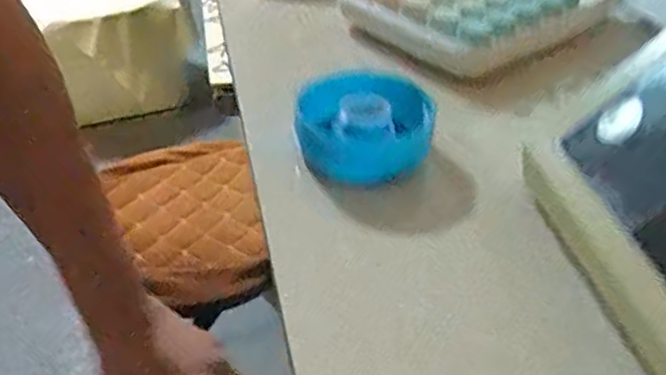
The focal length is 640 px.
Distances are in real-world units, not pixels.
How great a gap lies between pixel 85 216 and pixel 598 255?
1.122 feet

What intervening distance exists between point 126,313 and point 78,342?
815 mm

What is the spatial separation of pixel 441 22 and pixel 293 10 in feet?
0.331

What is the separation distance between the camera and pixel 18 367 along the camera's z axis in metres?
1.128

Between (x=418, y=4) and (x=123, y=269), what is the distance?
25.6 centimetres

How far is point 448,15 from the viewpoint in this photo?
33.6 centimetres

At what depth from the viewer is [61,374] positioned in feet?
3.694

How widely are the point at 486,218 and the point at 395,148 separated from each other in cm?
4.6

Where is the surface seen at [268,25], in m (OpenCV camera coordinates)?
(-0.039, -0.094, 0.392)

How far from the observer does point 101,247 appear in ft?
1.415

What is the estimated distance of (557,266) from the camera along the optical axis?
0.226m

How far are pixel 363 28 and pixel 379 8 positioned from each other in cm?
1.4

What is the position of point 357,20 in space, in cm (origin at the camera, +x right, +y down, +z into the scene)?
(1.2, -8.9, 36.5)

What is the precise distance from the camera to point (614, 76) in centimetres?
24.4

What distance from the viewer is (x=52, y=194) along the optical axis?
429 mm

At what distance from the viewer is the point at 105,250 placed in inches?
16.99

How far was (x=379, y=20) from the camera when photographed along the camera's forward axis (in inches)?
13.93

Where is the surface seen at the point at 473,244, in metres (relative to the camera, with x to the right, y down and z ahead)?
(0.052, 0.022, 0.241)
